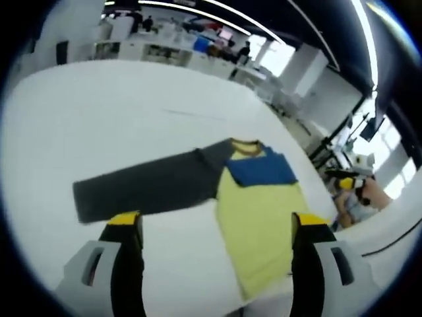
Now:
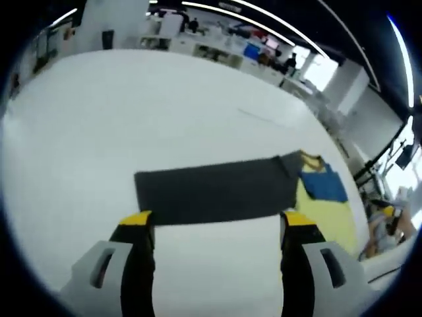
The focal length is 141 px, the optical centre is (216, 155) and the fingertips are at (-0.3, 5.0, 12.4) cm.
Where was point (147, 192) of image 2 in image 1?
[83, 198]
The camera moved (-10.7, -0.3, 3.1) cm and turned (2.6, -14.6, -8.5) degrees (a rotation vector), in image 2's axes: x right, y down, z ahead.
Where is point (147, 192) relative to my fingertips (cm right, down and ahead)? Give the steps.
Match in image 1: (83, 198)
Lens distortion: too large to triangulate
Estimated depth ≈ 18.8 cm
Right of the camera ≈ -10.4 cm
Down from the camera ≈ 5.6 cm
Offset = (right, down, depth) - fingertips = (-10.4, 5.6, 18.8) - (-0.3, 5.0, 12.4) = (-10.1, 0.6, 6.4) cm
Would the fingertips close on that exact spot? no
